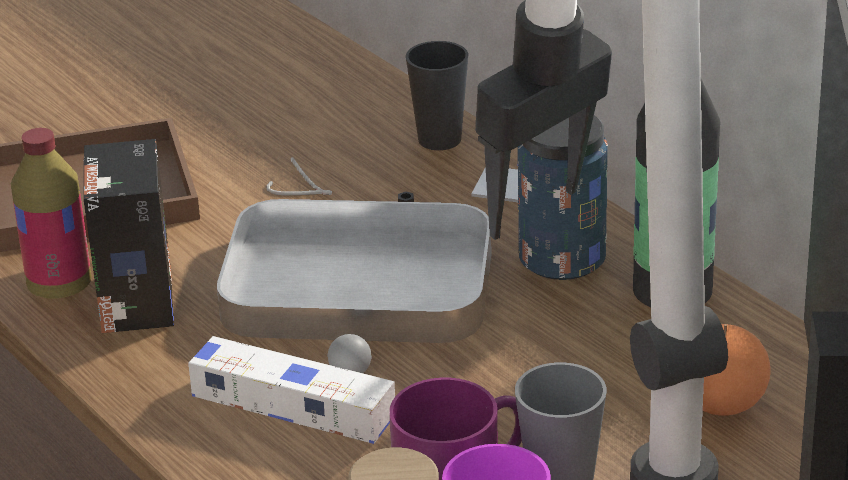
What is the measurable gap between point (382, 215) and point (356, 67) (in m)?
0.353

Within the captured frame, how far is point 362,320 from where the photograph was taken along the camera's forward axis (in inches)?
80.55

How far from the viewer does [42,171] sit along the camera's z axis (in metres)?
2.072

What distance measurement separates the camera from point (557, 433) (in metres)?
1.787

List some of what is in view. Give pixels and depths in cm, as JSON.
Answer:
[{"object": "bottle", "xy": [49, 219], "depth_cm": 208.6}, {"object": "jar", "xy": [557, 215], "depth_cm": 208.7}]

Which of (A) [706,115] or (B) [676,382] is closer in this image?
(B) [676,382]

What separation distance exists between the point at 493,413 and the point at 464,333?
258 millimetres

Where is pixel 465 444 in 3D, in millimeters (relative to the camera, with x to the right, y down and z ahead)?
(33, 165, 1776)

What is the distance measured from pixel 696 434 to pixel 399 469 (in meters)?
0.263

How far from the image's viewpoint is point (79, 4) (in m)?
2.667

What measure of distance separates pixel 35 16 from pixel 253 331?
29.29 inches

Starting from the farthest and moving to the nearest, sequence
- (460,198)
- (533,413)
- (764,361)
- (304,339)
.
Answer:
(460,198) > (304,339) > (764,361) > (533,413)

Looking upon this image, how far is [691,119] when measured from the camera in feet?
5.465

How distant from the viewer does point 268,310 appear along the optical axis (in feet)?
6.726

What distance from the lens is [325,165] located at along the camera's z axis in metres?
2.329

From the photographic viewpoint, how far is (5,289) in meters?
2.151

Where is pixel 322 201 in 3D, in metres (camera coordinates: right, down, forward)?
(-0.101, -0.038, 2.201)

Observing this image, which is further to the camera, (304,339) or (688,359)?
(304,339)
